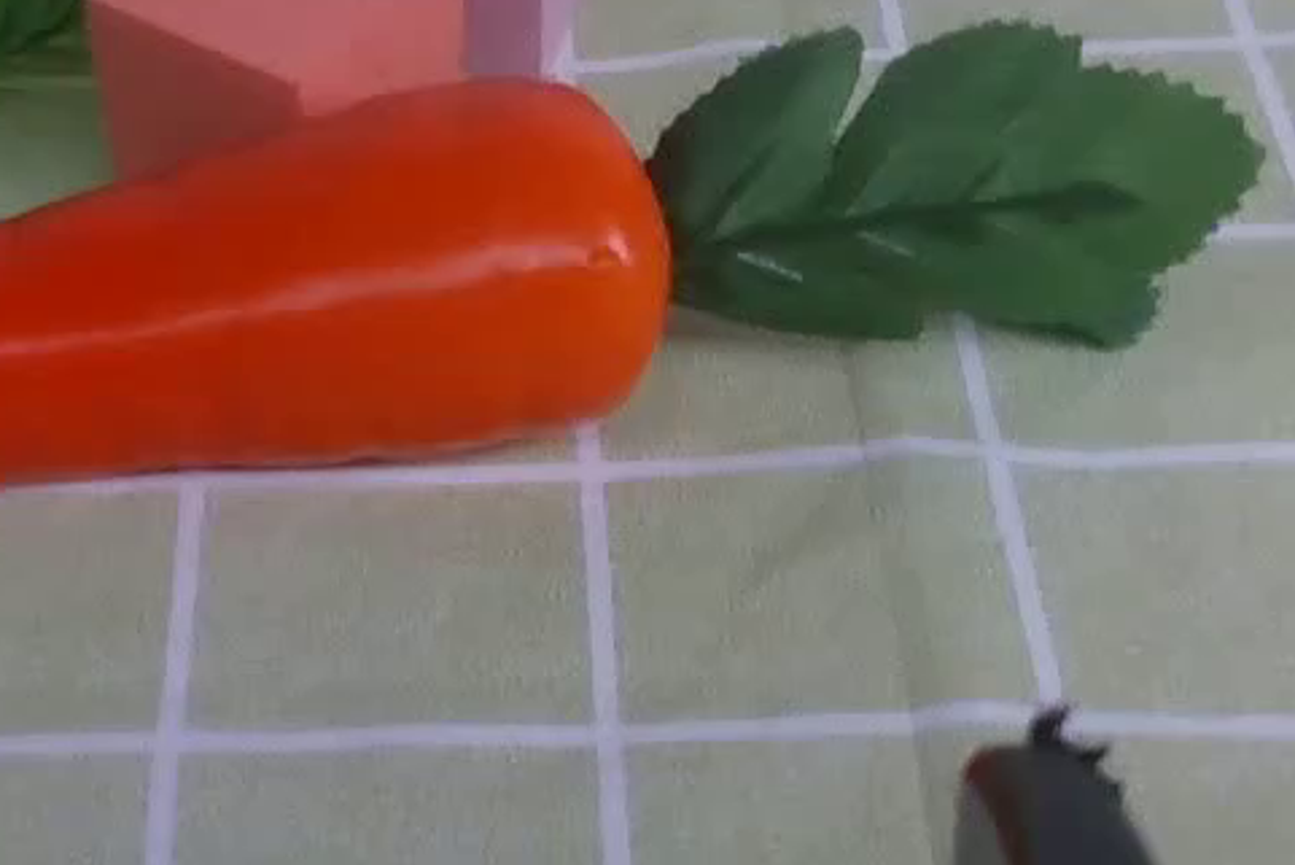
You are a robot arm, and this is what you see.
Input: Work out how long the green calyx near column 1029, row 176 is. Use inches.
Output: Looks like 2.6 in.
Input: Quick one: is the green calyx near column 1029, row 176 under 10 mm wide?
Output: Nope
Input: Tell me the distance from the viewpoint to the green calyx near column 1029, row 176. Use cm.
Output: It's about 26.7 cm away.
